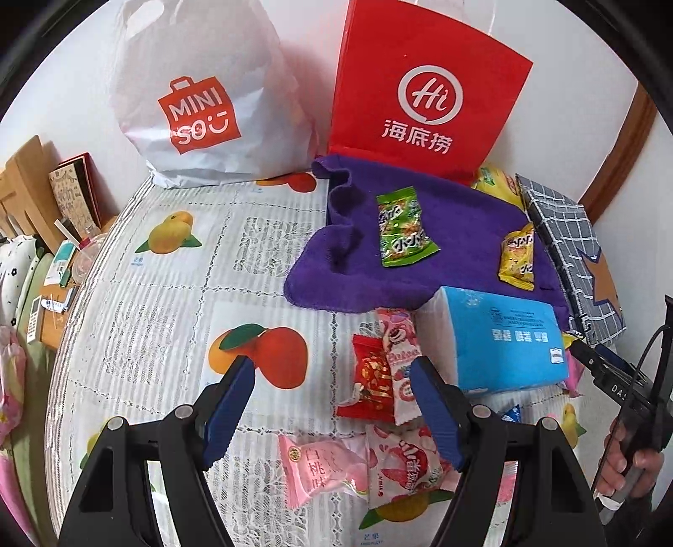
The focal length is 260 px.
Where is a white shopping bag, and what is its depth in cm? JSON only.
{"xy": [234, 101], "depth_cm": 20.4}
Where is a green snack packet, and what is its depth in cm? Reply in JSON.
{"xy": [405, 244], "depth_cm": 25.6}
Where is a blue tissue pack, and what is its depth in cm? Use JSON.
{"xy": [487, 342], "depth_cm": 16.7}
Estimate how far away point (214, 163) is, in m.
0.269
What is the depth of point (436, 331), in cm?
19.5
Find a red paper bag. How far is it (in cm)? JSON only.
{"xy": [426, 94], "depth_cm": 22.8}
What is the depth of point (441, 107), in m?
0.240
